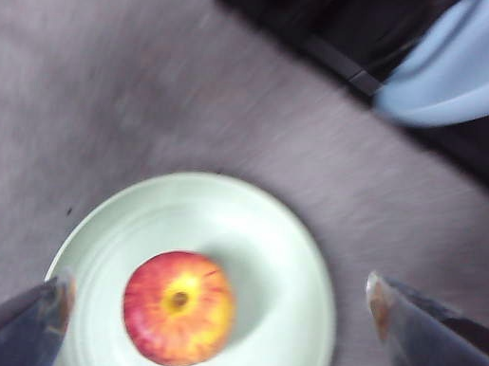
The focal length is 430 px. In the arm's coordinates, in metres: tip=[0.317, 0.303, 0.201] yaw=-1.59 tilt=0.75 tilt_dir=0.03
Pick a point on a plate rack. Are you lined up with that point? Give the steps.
Plate rack: pixel (330, 24)
Where the gripper would land if lowered vertically: (229, 323)
Gap right in the picture ≈ 0.080 m
Gap up in the picture ≈ 0.240 m
Picture right, in the arm's axes = (cos(yaw), sin(yaw)) = (cos(-1.59), sin(-1.59)) = (-0.019, -1.000)
Picture up, in the arm's axes = (-sin(yaw), cos(yaw)) = (1.000, -0.019)
Move = gap right × picture right + gap up × picture up = 0.080 × (-0.019, -1.000) + 0.240 × (1.000, -0.019) = (0.238, -0.085) m
Target = tip + move = (0.317, 0.303) + (0.238, -0.085) = (0.555, 0.218) m
Distance to move = √(0.238² + (-0.085)²) = 0.253 m
Lined up (within 0.02 m)? 0.253 ≥ 0.02, so no
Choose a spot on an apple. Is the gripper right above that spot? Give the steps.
Apple: pixel (178, 307)
Where the gripper would land if lowered vertically: (229, 323)
Gap right in the picture ≈ -0.029 m
Gap up in the picture ≈ 0.008 m
Picture right, in the arm's axes = (cos(yaw), sin(yaw)) = (cos(-1.59), sin(-1.59)) = (-0.019, -1.000)
Picture up, in the arm's axes = (-sin(yaw), cos(yaw)) = (1.000, -0.019)
Move = gap right × picture right + gap up × picture up = -0.029 × (-0.019, -1.000) + 0.008 × (1.000, -0.019) = (0.009, 0.029) m
Target = tip + move = (0.317, 0.303) + (0.009, 0.029) = (0.326, 0.332) m
Distance to move = √(0.009² + 0.029²) = 0.030 m
Lined up (within 0.02 m)? 0.030 ≥ 0.02, so no
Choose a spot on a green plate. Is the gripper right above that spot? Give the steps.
Green plate: pixel (282, 260)
Where the gripper would land if lowered vertically: (229, 323)
Gap right in the picture ≈ 0.037 m
Gap up in the picture ≈ 0.050 m
Picture right, in the arm's axes = (cos(yaw), sin(yaw)) = (cos(-1.59), sin(-1.59)) = (-0.019, -1.000)
Picture up, in the arm's axes = (-sin(yaw), cos(yaw)) = (1.000, -0.019)
Move = gap right × picture right + gap up × picture up = 0.037 × (-0.019, -1.000) + 0.050 × (1.000, -0.019) = (0.049, -0.038) m
Target = tip + move = (0.317, 0.303) + (0.049, -0.038) = (0.366, 0.265) m
Distance to move = √(0.049² + (-0.038)²) = 0.062 m
Lined up (within 0.02 m)? 0.062 ≥ 0.02, so no
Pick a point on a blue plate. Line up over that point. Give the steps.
Blue plate: pixel (459, 71)
Where the gripper would land if lowered vertically: (229, 323)
Gap right in the picture ≈ 0.116 m
Gap up in the picture ≈ 0.116 m
Picture right, in the arm's axes = (cos(yaw), sin(yaw)) = (cos(-1.59), sin(-1.59)) = (-0.019, -1.000)
Picture up, in the arm's axes = (-sin(yaw), cos(yaw)) = (1.000, -0.019)
Move = gap right × picture right + gap up × picture up = 0.116 × (-0.019, -1.000) + 0.116 × (1.000, -0.019) = (0.114, -0.118) m
Target = tip + move = (0.317, 0.303) + (0.114, -0.118) = (0.431, 0.185) m
Distance to move = √(0.114² + (-0.118)²) = 0.164 m
Lined up to begin with (within 0.02 m)? 0.164 ≥ 0.02, so no
